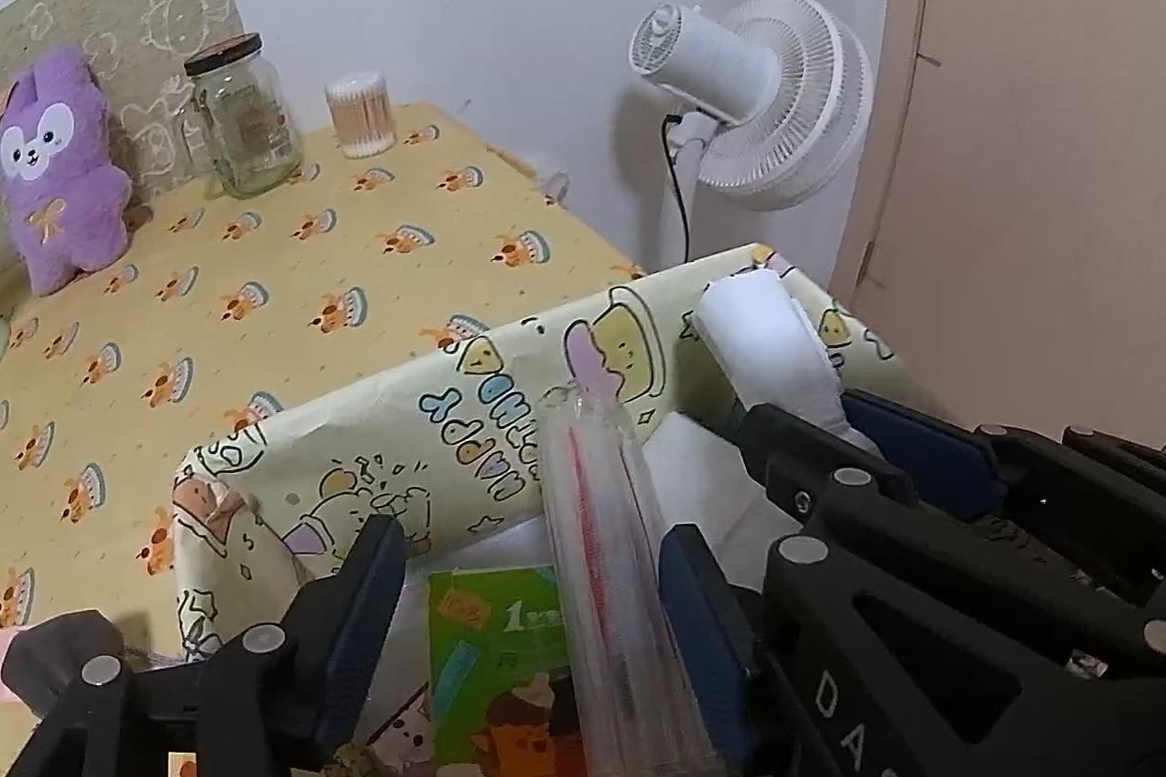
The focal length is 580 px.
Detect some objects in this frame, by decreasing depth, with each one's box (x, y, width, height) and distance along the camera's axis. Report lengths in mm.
- cotton swab container: [325, 72, 70, 87], 456 mm
- glass mason jar: [183, 33, 119, 165], 428 mm
- white cloth roll: [693, 269, 186, 186], 139 mm

